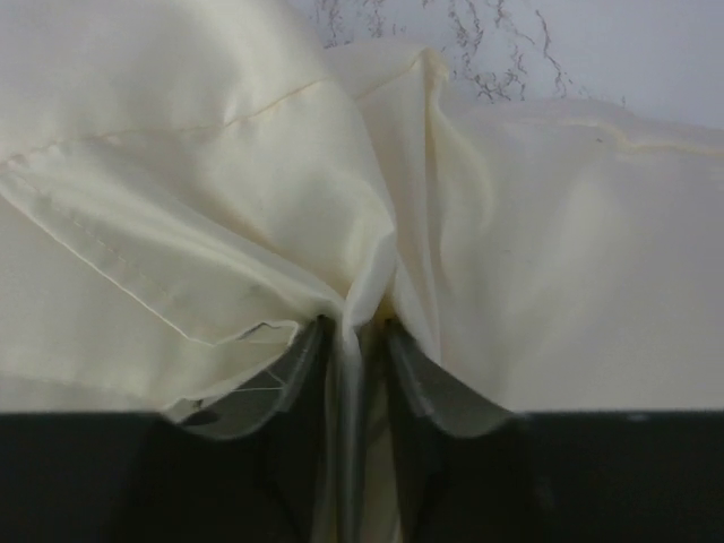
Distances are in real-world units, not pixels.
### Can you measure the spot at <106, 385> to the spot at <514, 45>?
Best guess: 29.1 cm.

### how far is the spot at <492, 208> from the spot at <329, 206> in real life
approx 9.4 cm

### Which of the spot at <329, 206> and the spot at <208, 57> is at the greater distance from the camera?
Farther: the spot at <208, 57>

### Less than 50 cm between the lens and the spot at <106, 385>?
Yes.

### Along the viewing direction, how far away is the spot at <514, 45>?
25.9 cm or so.

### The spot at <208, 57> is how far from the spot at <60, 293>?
They're about 14.2 cm apart.

